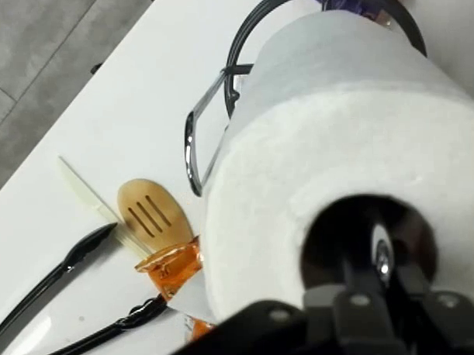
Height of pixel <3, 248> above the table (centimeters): 0.0
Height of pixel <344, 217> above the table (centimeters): 39.1
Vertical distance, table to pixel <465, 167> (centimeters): 39.4
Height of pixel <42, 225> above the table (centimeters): 0.0
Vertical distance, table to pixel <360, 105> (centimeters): 39.6
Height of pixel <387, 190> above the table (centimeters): 39.4
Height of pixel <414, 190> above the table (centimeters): 39.4
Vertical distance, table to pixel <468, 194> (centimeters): 39.3
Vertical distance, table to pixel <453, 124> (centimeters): 39.4
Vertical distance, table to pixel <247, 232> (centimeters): 39.5
